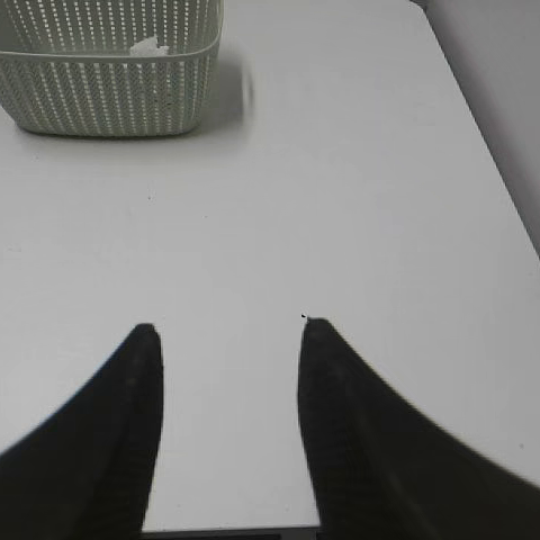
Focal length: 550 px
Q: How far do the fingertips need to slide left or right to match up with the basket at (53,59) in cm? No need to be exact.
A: left 13 centimetres
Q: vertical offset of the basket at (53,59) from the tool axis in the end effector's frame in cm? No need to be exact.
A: up 3 centimetres
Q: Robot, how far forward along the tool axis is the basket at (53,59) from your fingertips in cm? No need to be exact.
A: 34 centimetres
